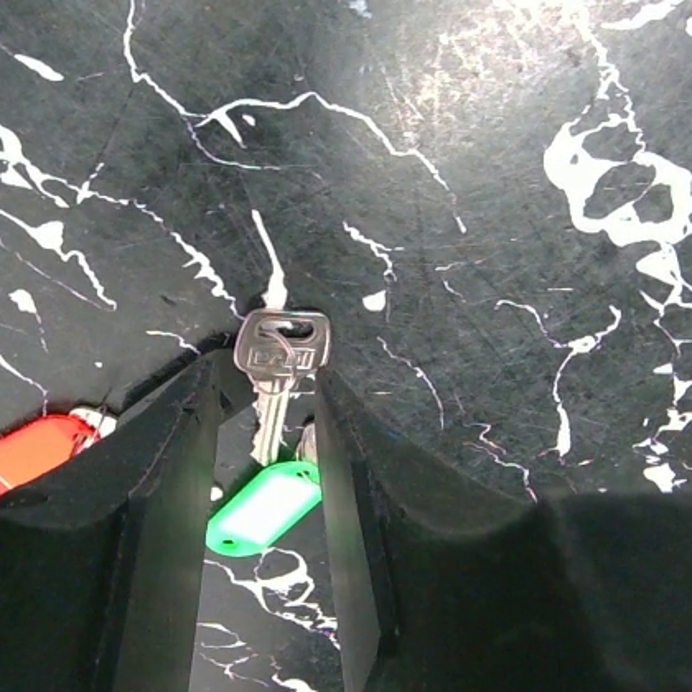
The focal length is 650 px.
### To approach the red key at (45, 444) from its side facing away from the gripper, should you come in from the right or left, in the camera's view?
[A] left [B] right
A

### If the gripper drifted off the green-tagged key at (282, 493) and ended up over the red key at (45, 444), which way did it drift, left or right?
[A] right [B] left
B

